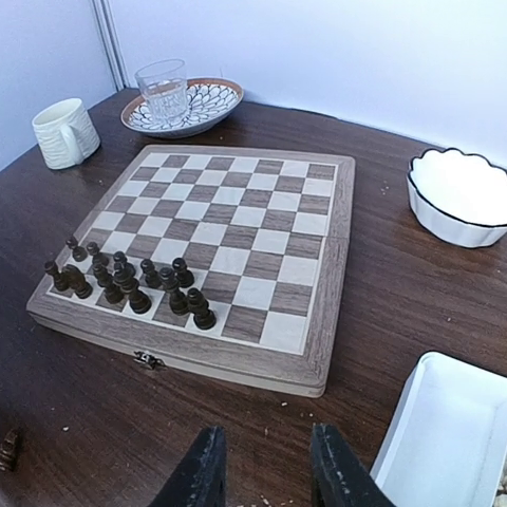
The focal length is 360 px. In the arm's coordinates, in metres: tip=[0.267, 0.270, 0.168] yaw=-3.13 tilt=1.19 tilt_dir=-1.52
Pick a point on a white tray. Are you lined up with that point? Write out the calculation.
White tray: pixel (442, 454)
Going straight down, the gripper lands at: (289, 493)
Offset right in the picture ~ 0.111 m
Offset up in the picture ~ 0.015 m
Picture right, in the arm's axes = (cos(yaw), sin(yaw)) = (cos(-3.13), sin(-3.13)) = (-1.000, -0.012)
Picture up, in the arm's axes = (-sin(yaw), cos(yaw)) = (0.012, -1.000)
Move = offset right * picture right + offset up * picture up = 0.111 * (-1.000, -0.012) + 0.015 * (0.012, -1.000) = (-0.111, -0.016) m
Target = tip + move = (0.267, 0.270) + (-0.111, -0.016) = (0.156, 0.254) m
Distance to move = sqrt((-0.111)**2 + (-0.016)**2) = 0.112 m
Lined up (within 0.02 m)? 0.112 >= 0.02, so no
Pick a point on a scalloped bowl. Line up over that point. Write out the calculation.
Scalloped bowl: pixel (465, 201)
Going straight down, the gripper lands at: (289, 493)
Offset right in the picture ~ 0.225 m
Offset up in the picture ~ 0.280 m
Picture right, in the arm's axes = (cos(yaw), sin(yaw)) = (cos(-3.13), sin(-3.13)) = (-1.000, -0.012)
Picture up, in the arm's axes = (-sin(yaw), cos(yaw)) = (0.012, -1.000)
Move = offset right * picture right + offset up * picture up = 0.225 * (-1.000, -0.012) + 0.280 * (0.012, -1.000) = (-0.222, -0.283) m
Target = tip + move = (0.267, 0.270) + (-0.222, -0.283) = (0.045, -0.013) m
Distance to move = sqrt((-0.222)**2 + (-0.283)**2) = 0.360 m
Already lined up (within 0.02 m)? 0.360 >= 0.02, so no
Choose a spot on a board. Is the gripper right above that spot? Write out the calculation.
Board: pixel (256, 219)
Going straight down, the gripper lands at: (289, 493)
Offset right in the picture ~ -0.020 m
Offset up in the picture ~ 0.243 m
Picture right, in the arm's axes = (cos(yaw), sin(yaw)) = (cos(-3.13), sin(-3.13)) = (-1.000, -0.012)
Picture up, in the arm's axes = (-sin(yaw), cos(yaw)) = (0.012, -1.000)
Move = offset right * picture right + offset up * picture up = -0.020 * (-1.000, -0.012) + 0.243 * (0.012, -1.000) = (0.023, -0.243) m
Target = tip + move = (0.267, 0.270) + (0.023, -0.243) = (0.290, 0.027) m
Distance to move = sqrt(0.023**2 + (-0.243)**2) = 0.244 m
Lined up (within 0.02 m)? 0.244 >= 0.02, so no
